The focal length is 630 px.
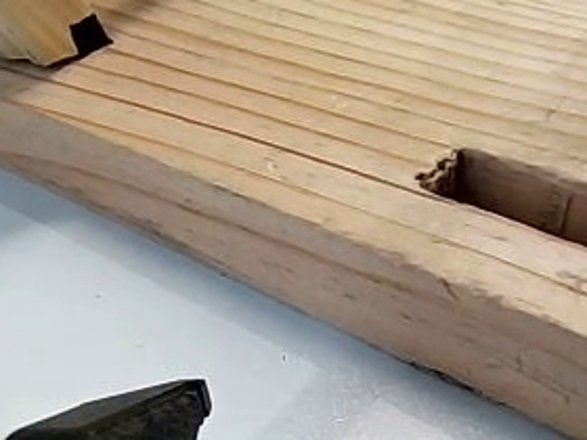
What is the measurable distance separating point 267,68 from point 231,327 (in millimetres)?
67

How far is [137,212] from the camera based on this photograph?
6.43 inches

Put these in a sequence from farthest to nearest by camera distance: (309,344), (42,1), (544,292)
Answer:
(42,1)
(309,344)
(544,292)

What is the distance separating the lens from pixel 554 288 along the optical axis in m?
0.098

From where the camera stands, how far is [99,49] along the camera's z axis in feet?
0.628

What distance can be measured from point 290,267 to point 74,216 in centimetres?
7.0

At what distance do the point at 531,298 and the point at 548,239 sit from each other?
0.048 ft

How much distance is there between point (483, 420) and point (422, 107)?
66 millimetres

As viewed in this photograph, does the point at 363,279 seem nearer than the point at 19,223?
Yes

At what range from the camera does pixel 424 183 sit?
12.5cm

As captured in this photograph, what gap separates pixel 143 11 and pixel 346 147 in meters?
0.096

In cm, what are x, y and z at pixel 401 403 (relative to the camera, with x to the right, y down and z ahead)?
(2.0, 3.5, 11.7)

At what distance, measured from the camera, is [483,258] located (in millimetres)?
105

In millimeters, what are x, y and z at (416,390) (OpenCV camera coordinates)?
(24, 33, 119)

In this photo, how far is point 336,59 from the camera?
0.524ft

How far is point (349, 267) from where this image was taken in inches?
4.72

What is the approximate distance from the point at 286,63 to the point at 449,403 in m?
0.093

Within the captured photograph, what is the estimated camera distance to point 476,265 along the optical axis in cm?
10.5

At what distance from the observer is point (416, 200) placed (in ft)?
0.396

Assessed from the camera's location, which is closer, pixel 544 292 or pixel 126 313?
pixel 544 292

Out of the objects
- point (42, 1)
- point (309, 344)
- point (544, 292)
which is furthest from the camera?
point (42, 1)

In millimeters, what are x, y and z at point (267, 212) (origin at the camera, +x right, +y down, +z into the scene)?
(-5, -1, 128)

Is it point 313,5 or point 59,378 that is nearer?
point 59,378
